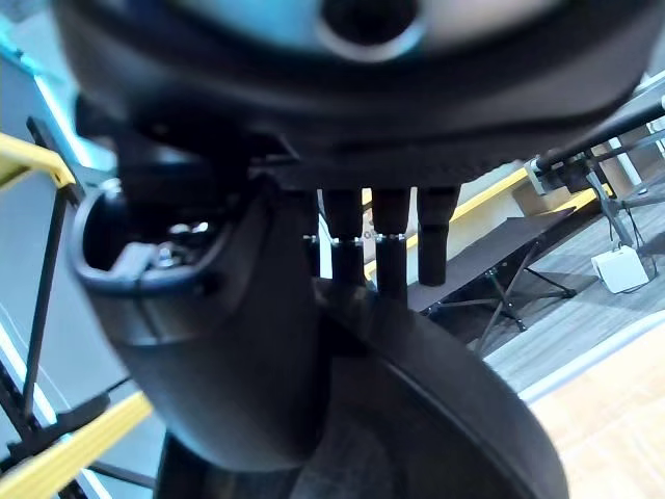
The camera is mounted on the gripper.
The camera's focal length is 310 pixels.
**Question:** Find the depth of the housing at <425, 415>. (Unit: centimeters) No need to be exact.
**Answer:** Close to 7 centimeters.

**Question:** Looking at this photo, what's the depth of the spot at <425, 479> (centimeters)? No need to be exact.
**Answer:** I'd estimate 8 centimeters.

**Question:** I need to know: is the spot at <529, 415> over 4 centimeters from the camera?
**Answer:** yes

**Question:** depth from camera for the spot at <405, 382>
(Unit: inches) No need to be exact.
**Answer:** It's 3 inches away.

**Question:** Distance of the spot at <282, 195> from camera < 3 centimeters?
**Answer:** no

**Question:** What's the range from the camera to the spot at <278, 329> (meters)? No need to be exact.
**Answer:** Roughly 0.06 meters from the viewpoint.

